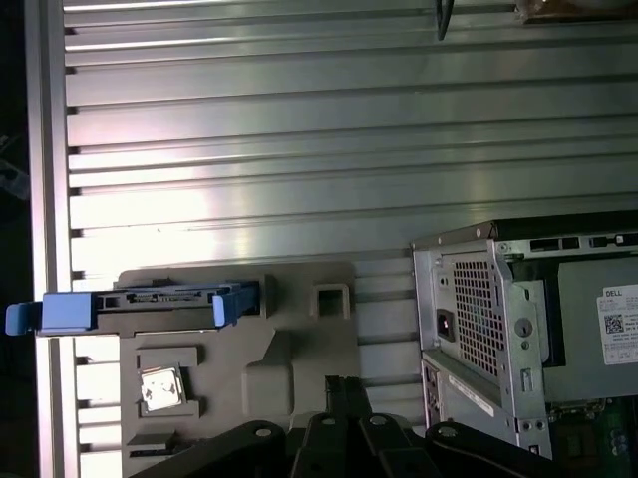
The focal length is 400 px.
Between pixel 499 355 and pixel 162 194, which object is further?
pixel 162 194

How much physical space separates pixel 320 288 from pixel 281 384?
0.377ft

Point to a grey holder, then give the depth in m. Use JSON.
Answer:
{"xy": [300, 340], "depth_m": 0.363}

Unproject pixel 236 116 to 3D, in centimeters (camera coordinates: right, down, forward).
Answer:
(-7.9, -12.4, 37.9)

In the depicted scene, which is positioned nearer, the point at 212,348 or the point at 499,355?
the point at 499,355

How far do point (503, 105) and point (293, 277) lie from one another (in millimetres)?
267

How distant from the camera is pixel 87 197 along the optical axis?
14.63 inches

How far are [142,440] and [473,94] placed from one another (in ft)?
1.457

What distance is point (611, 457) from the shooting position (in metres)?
0.350

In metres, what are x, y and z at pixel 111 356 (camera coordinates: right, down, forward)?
(-0.195, 0.105, 0.366)

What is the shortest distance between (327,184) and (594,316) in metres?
0.237

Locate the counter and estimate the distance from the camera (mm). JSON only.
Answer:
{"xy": [300, 149], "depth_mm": 379}

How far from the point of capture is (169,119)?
37.8cm

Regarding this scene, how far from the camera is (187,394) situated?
1.170 feet

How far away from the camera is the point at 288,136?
1.245ft

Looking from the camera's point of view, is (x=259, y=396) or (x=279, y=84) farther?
(x=279, y=84)

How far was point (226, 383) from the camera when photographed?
358 millimetres

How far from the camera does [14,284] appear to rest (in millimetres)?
1132

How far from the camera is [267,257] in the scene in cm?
37.3
